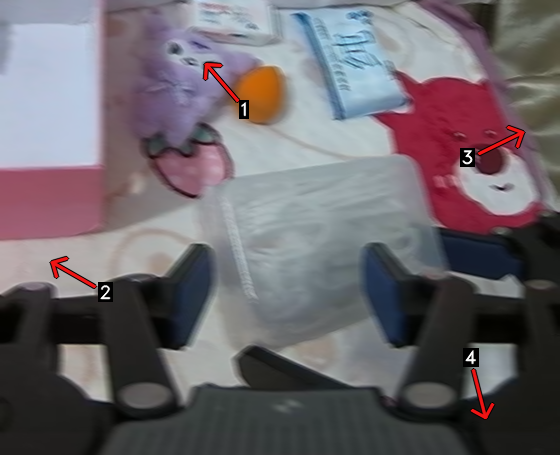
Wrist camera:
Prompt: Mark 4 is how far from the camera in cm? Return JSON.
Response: {"answer_cm": 5.7}

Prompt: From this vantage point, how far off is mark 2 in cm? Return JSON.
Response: {"answer_cm": 31.3}

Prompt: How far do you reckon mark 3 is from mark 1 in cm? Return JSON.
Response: {"answer_cm": 37.4}

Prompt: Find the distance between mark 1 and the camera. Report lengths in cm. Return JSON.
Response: {"answer_cm": 37.1}

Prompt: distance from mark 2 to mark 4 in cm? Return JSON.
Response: {"answer_cm": 31.6}

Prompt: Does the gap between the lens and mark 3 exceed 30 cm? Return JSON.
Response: {"answer": true}

